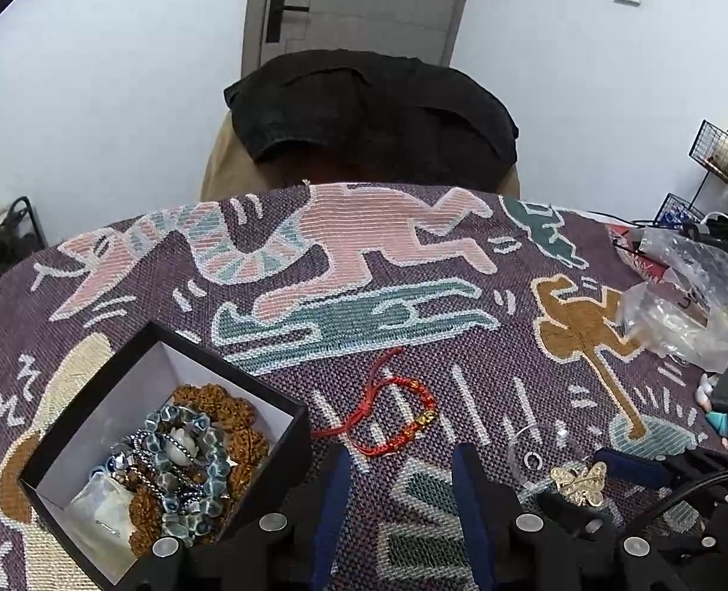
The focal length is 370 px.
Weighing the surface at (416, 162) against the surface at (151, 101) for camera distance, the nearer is the surface at (416, 162).
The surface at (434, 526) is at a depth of sixteen centimetres.
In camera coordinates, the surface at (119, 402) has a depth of sixteen centimetres.
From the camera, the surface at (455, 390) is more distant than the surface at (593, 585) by eighteen centimetres.
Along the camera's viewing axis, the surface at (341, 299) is twenty-nine centimetres out.
